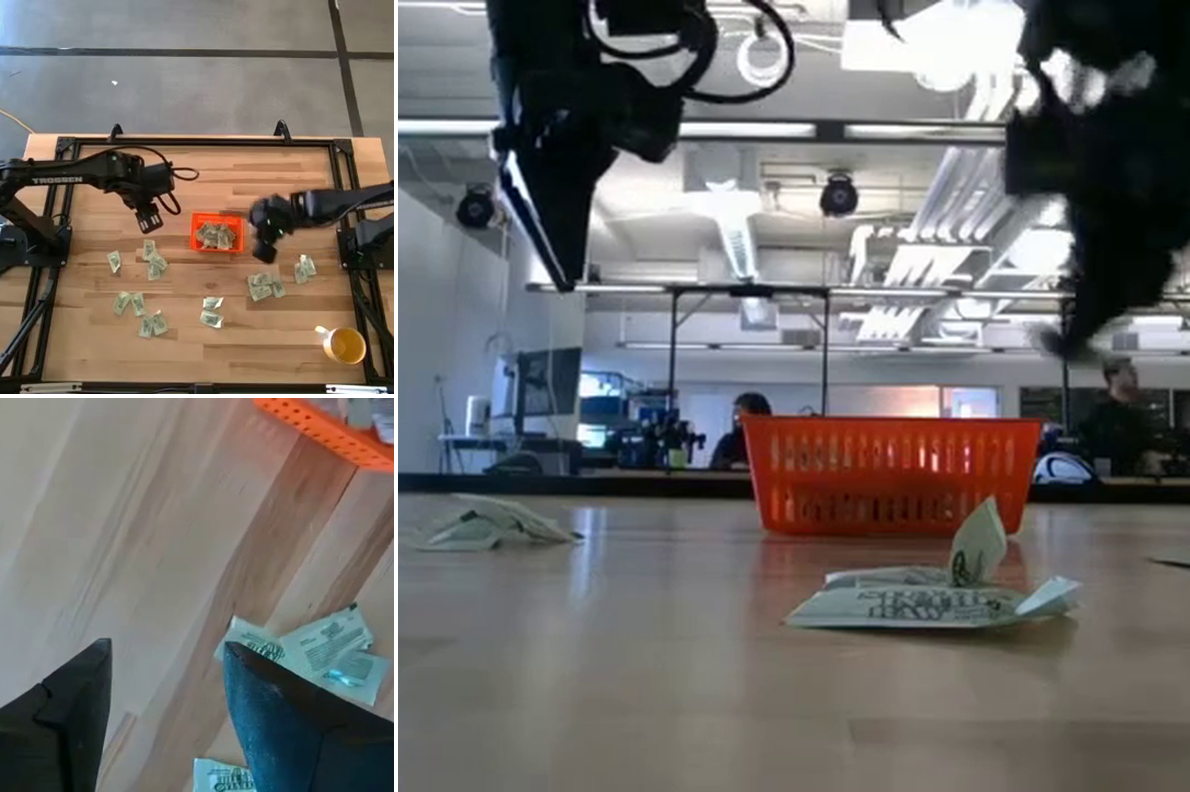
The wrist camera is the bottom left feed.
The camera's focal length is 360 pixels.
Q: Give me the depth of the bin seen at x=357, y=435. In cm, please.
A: 19 cm.
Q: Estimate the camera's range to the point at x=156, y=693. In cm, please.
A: 26 cm.
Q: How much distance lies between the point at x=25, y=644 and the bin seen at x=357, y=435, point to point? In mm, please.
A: 242 mm.
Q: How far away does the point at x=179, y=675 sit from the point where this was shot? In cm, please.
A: 26 cm.
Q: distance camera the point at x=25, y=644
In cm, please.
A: 25 cm.
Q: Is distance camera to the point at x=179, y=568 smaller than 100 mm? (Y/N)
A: N.
